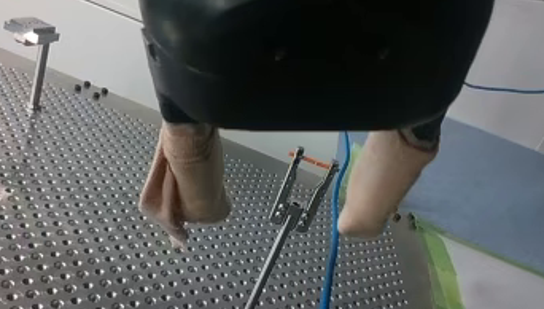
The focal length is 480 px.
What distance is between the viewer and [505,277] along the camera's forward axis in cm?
70.2

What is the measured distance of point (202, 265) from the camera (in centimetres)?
46.9

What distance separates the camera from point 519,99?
1354 millimetres

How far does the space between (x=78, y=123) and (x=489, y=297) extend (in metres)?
0.587

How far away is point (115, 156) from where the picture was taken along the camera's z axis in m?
0.601

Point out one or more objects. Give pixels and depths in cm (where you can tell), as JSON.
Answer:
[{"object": "forked clip", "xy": [296, 212], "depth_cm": 37.2}, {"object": "thin metal post", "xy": [264, 266]}, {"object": "blue-grey mat", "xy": [509, 193], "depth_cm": 98.5}]

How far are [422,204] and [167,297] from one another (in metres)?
0.567

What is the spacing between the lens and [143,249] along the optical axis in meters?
0.457

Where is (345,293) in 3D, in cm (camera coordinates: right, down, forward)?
(8.0, 15.0, 51.8)

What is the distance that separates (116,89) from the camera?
1249mm

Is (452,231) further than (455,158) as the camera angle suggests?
No

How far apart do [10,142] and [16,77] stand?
0.206 meters

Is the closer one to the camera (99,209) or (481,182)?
(99,209)

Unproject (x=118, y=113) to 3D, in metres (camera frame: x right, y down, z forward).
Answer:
(-0.229, -0.060, 0.719)

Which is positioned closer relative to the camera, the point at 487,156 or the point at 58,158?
the point at 58,158

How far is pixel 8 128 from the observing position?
0.567 meters

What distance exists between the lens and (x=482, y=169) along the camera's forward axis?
1046mm

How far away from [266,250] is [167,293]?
0.148 metres
